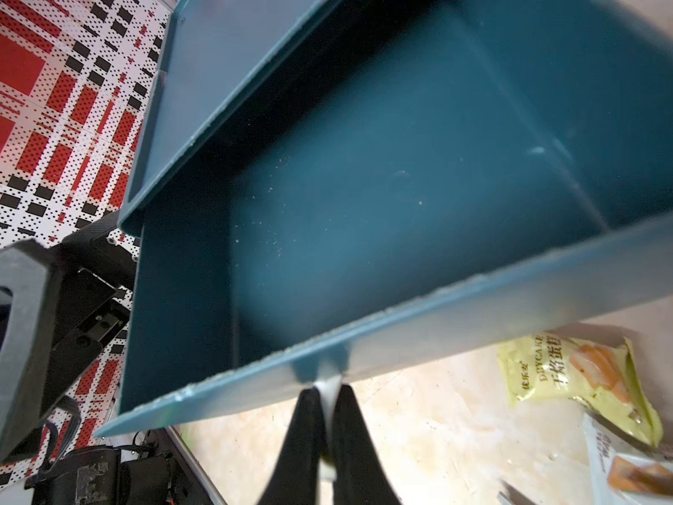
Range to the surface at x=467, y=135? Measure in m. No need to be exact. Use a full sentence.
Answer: From the viewpoint of this photo, the surface at x=467, y=135 is 0.11 m away.
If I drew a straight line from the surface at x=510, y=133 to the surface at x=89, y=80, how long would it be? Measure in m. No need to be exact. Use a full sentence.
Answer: As the crow flies, the surface at x=510, y=133 to the surface at x=89, y=80 is 0.73 m.
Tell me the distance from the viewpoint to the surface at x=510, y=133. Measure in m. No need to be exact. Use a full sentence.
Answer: Looking through the camera, the surface at x=510, y=133 is about 0.10 m away.
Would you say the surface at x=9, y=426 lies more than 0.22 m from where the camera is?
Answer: No
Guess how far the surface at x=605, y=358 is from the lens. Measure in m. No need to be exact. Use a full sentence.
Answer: The surface at x=605, y=358 sits 0.17 m from the camera.
